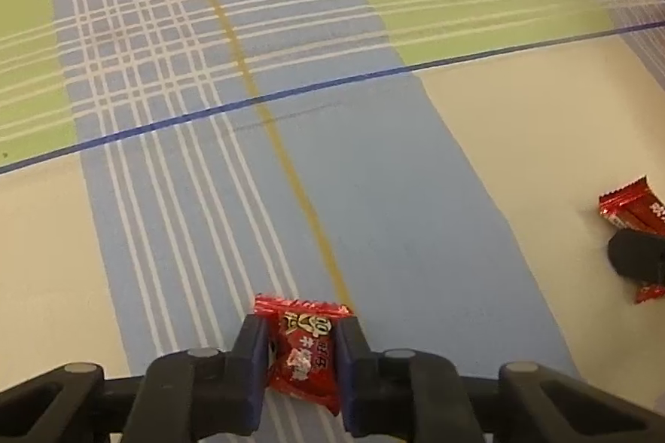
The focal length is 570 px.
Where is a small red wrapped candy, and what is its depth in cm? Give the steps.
Location: (304, 352)
Edges: (292, 397), (303, 301)
Span in the image = √((303 − 292)² + (397 − 301)²) = 97 px
Physical span ≈ 2.7 cm
Distance = focal length × physical span / span in the image = 570 × 2.7 / 97 = 15.9 cm
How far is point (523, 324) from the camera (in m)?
0.187
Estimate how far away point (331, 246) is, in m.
0.197
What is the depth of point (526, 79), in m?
0.252
